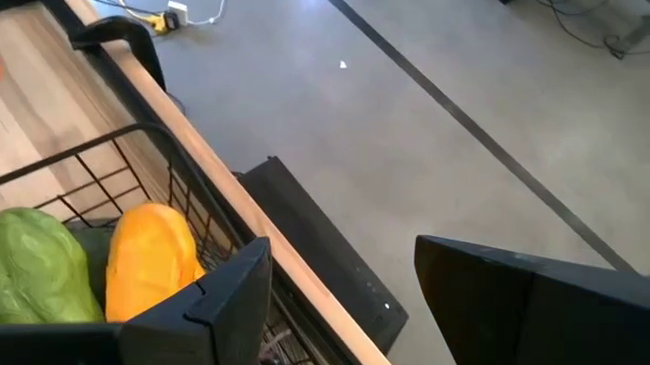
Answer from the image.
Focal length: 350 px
How far forward, along the gripper's axis, is the green fruit at (25, 275) from the tips of the jaws? 69 millimetres in the pointing direction.
Operator question: how far should I jog the arm left/right and up/down to center on the green fruit at (25, 275)? I'd say 173 millimetres left and 57 millimetres down.
